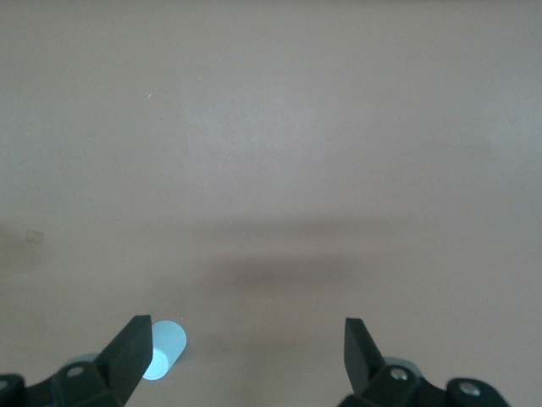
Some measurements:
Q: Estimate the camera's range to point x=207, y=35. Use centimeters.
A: 55.5 cm.
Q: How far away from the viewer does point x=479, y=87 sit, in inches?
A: 22.7 in.
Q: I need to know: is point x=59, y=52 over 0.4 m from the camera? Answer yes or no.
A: Yes.
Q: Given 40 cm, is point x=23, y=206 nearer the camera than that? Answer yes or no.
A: No.
